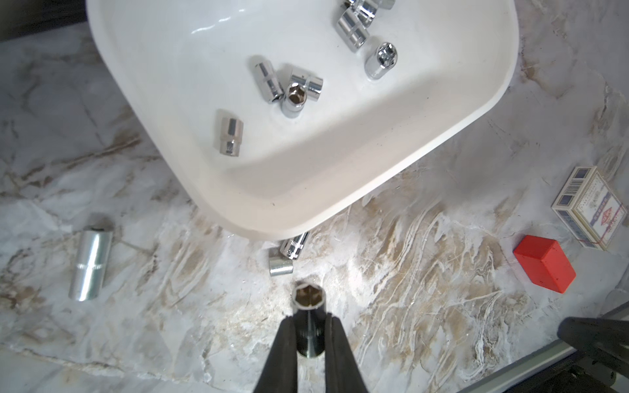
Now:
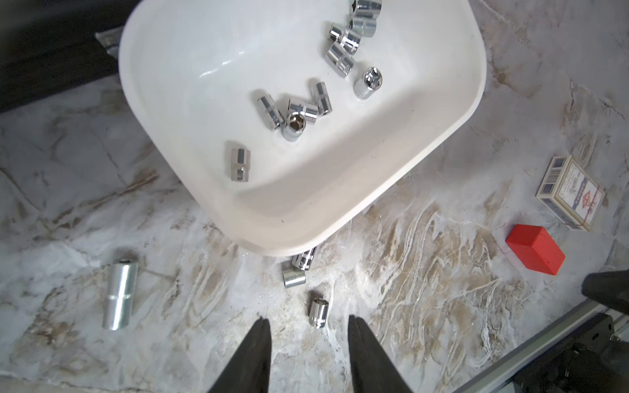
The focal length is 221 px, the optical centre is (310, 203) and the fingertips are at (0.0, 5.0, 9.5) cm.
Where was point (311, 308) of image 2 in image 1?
[297, 300]
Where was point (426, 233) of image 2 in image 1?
[428, 234]
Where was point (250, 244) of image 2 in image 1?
[229, 224]
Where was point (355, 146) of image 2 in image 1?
[360, 131]
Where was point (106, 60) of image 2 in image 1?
out of view
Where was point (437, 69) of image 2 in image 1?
[460, 54]
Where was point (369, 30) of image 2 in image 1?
[388, 1]
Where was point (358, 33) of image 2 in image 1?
[376, 2]
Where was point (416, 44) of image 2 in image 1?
[439, 22]
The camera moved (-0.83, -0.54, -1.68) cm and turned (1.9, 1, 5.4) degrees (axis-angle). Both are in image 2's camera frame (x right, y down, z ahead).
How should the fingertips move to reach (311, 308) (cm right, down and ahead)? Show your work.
In image 1: (297, 300)
Lens distortion: small
Corrected for the turn = (297, 300) rotated by (-1.9, -1, -5.4) degrees = (303, 310)
Parallax in x = 303 − 311 = -8 px, too small to triangulate
Depth by eye ≈ 21.2 cm
Right of the camera ≈ 0.1 cm
Down from the camera ≈ 9.4 cm
From the fingertips = (right, down, depth) − fingertips = (0.1, 9.4, 21.2) − (0.0, 5.0, 9.5) = (0.1, 4.4, 11.7) cm
Would closing now pinch that exact spot? no
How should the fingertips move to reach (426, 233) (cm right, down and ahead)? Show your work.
In image 1: (428, 234)
Lens distortion: small
Corrected for the turn = (428, 234) rotated by (-1.9, -1, -5.4) degrees = (426, 230)
Parallax in y = 230 − 233 = -3 px, too small to triangulate
Depth by eye ≈ 25.0 cm
Right of the camera ≈ 13.1 cm
Down from the camera ≈ 3.2 cm
From the fingertips = (right, down, depth) − fingertips = (13.1, 3.2, 25.0) − (0.0, 5.0, 9.5) = (13.1, -1.8, 15.5) cm
Would closing now pinch that exact spot? no
